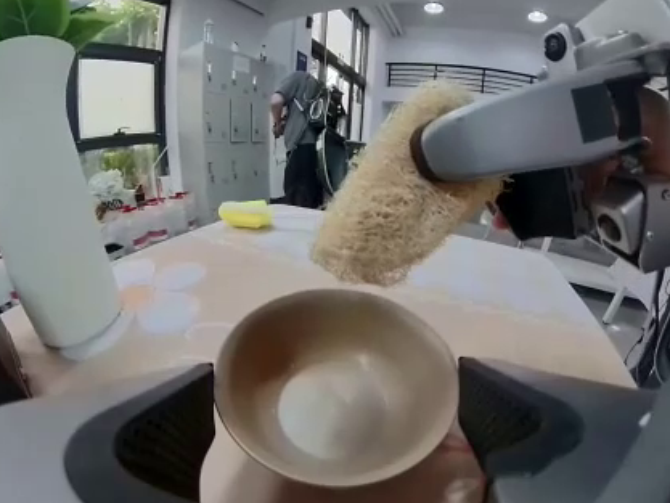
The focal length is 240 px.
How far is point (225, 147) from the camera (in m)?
2.132
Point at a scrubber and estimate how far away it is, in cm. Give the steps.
Location: (391, 209)
Endpoints: (365, 146), (448, 236)
Span in pixels = sqrt((448 - 365)**2 + (236 - 146)**2) = 122 px
True span ~ 4.9 cm
Distance from the camera = focal length * true span / span in pixels = 240 * 4.9 / 122 = 9.6 cm
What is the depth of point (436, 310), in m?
0.215
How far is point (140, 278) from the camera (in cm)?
23.1
